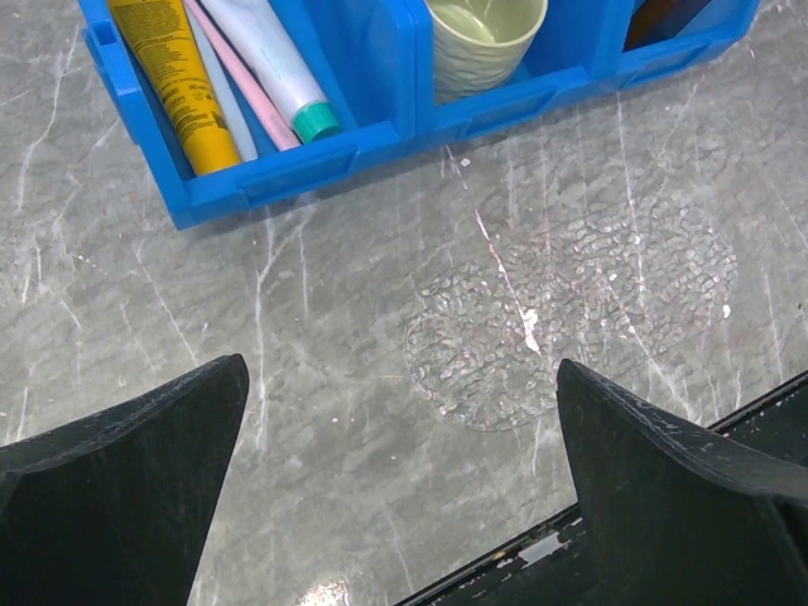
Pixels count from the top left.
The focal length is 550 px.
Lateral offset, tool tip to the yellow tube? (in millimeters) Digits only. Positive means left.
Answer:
+122
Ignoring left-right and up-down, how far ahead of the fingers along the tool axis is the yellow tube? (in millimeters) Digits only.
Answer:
199
